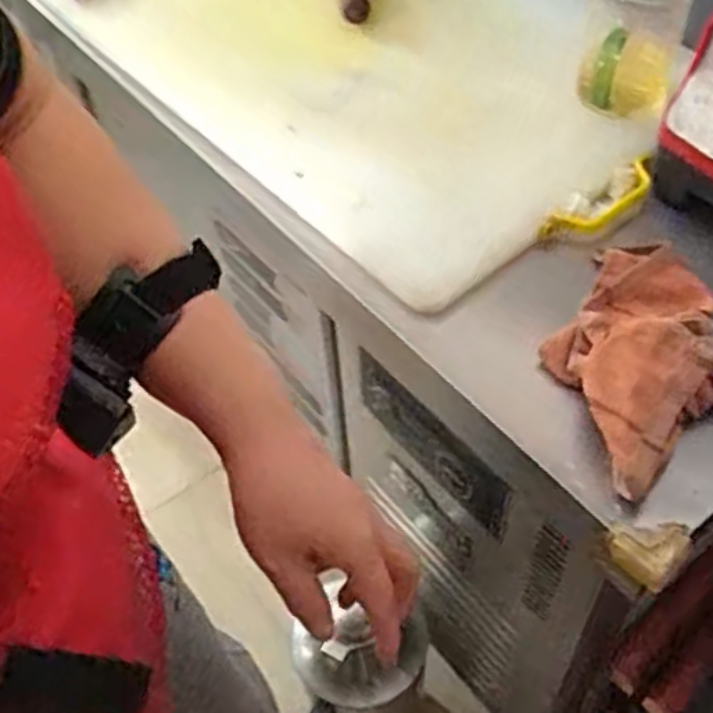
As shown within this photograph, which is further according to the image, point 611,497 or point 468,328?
point 468,328

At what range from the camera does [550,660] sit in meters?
1.036

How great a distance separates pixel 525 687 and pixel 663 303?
642mm

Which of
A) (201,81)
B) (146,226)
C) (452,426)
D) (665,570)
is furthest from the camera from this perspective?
(201,81)

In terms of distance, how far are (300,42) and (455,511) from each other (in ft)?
1.472

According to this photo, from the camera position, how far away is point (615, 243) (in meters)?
0.669

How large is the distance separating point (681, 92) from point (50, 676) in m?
0.582

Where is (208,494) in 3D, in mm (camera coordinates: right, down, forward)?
(-209, 197, 1259)

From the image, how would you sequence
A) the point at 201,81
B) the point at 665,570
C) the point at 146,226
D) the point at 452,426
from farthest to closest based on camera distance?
the point at 201,81 > the point at 452,426 > the point at 665,570 > the point at 146,226

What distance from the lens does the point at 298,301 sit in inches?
31.44

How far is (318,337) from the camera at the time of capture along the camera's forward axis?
81.2 centimetres

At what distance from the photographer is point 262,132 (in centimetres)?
76.0

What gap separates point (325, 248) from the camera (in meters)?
0.693

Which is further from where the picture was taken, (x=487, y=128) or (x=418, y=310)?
(x=487, y=128)

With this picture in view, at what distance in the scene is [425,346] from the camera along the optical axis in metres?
0.630

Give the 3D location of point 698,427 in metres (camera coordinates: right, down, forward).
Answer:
(0.232, 0.048, 0.573)

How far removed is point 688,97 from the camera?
65.5 centimetres

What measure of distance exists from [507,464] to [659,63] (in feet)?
1.338

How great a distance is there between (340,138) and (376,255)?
0.127 metres

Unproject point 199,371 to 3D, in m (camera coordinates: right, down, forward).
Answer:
(-0.074, 0.007, 0.420)

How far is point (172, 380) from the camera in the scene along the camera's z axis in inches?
16.80

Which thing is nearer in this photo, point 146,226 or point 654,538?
point 146,226

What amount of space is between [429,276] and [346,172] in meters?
0.121
